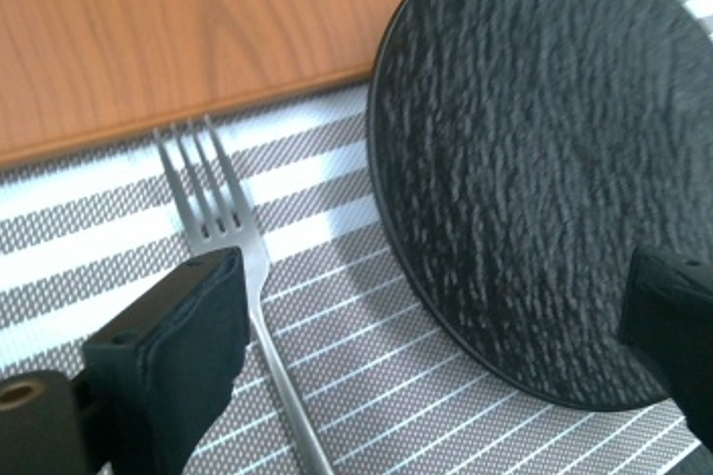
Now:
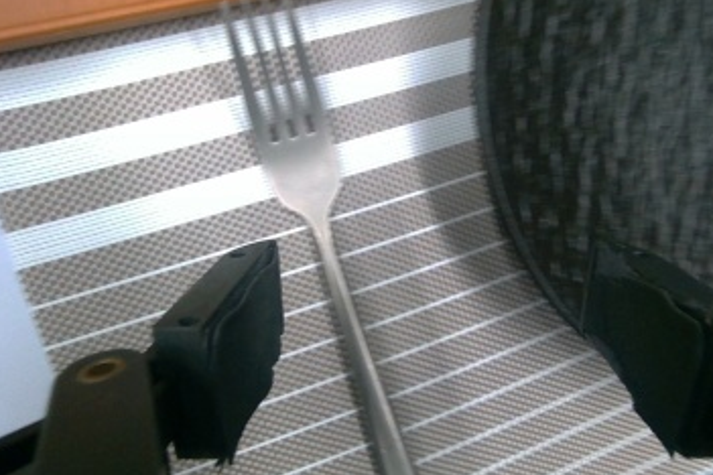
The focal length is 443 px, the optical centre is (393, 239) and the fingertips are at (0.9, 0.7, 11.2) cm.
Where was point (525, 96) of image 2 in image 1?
[415, 180]
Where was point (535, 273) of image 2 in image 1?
[445, 326]
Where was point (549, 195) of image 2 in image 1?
[448, 257]
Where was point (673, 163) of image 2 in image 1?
[548, 220]
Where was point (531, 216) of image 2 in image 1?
[432, 276]
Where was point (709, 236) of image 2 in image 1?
[589, 276]
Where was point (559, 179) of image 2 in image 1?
[454, 243]
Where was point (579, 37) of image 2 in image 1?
[453, 131]
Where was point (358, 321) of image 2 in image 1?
[296, 392]
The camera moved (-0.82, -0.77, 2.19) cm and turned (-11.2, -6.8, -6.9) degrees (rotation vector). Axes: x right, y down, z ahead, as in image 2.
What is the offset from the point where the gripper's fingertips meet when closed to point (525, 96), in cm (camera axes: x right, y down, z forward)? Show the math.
Match in image 1: (415, 180)
Lens distortion: small
With the camera's turn undone = (415, 180) rotated by (11.2, 6.8, 6.9) degrees = (483, 94)
Disparity in x = 483 - 525 = -42 px
Pixels from centre = 483 - 393 = 90 px
Depth = (focal length · move right - pixels from centre · move ahead) / disparity = (443 · (-0.82) - 90 · 2.19) / (-42) = (-363.26 - 197.1) / (-42) = -560.36 / (-42) = 13.3 cm
Right of the camera = (x - centre x) · depth / focal length = (525 - 393) · 13.3 / 443 = 4.0 cm
Down from the camera = (y - centre y) · depth / focal length = (96 - 239) · 13.3 / 443 = -4.3 cm
Offset = (right, down, depth) - fingertips = (4.0, -4.3, 13.3) - (0.9, 0.7, 11.2) = (3.1, -5.0, 2.1) cm
Between the fingers? no
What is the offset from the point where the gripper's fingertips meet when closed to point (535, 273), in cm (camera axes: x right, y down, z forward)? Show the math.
Match in image 1: (445, 326)
Lens distortion: small
With the camera's turn undone = (445, 326) rotated by (11.2, 6.8, 6.9) degrees = (492, 248)
Disparity in x = 492 - 535 = -43 px
Pixels from centre = 492 - 393 = 99 px
Depth = (focal length · move right - pixels from centre · move ahead) / disparity = (443 · (-0.82) - 99 · 2.19) / (-43) = (-363.26 - 216.81) / (-43) = -580.07 / (-43) = 13.5 cm
Right of the camera = (x - centre x) · depth / focal length = (535 - 393) · 13.5 / 443 = 4.3 cm
Down from the camera = (y - centre y) · depth / focal length = (273 - 239) · 13.5 / 443 = 1.0 cm
Offset = (right, down, depth) - fingertips = (4.3, 1.0, 13.5) - (0.9, 0.7, 11.2) = (3.4, 0.3, 2.3) cm
Between the fingers? no
